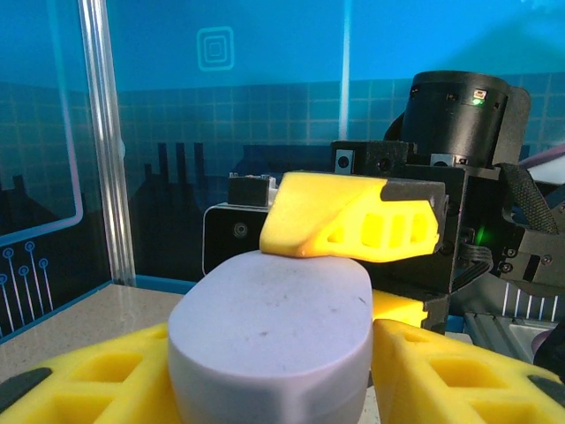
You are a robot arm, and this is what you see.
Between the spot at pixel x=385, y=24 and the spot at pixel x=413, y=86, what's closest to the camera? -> the spot at pixel x=413, y=86
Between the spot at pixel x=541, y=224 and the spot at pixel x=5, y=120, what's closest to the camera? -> the spot at pixel x=541, y=224
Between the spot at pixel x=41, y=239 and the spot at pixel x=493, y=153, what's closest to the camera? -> the spot at pixel x=493, y=153
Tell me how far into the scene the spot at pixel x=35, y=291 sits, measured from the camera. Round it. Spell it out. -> twenty-four inches
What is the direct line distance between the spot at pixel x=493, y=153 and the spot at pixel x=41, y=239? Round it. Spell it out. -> twenty-eight inches
